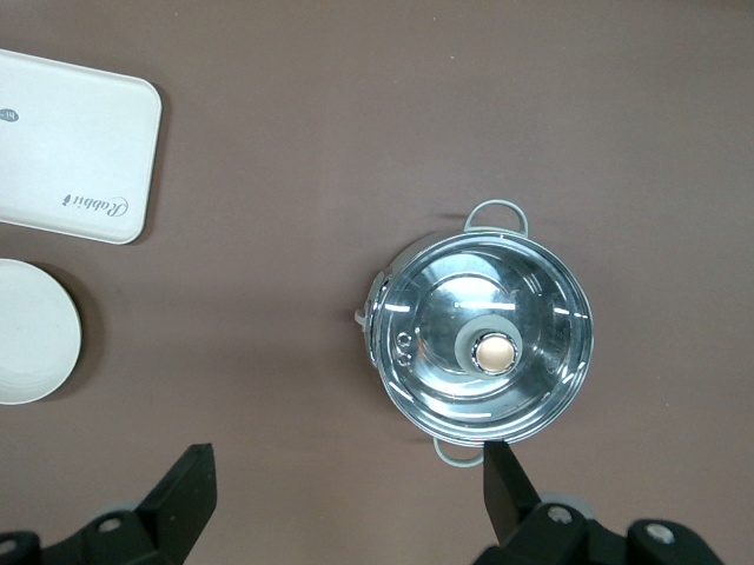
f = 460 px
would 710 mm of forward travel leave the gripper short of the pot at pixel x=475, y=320 no
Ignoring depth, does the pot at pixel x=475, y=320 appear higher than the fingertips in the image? yes
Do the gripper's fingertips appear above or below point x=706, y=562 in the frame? above
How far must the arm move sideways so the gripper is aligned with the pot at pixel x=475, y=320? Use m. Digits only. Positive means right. 0.113
